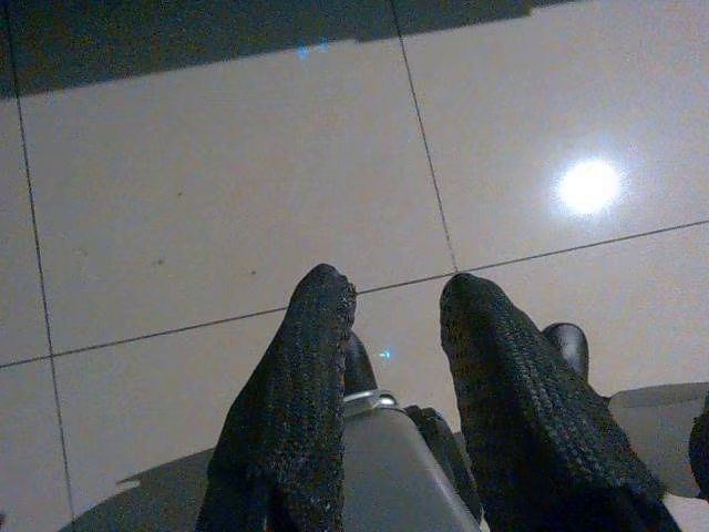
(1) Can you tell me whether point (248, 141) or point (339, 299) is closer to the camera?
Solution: Point (339, 299).
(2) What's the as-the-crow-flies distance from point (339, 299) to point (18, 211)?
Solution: About 69.8 cm.
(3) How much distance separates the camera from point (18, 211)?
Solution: About 60.5 cm.
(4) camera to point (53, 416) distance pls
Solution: About 58.4 cm.
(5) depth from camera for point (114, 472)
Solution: About 57.9 cm.
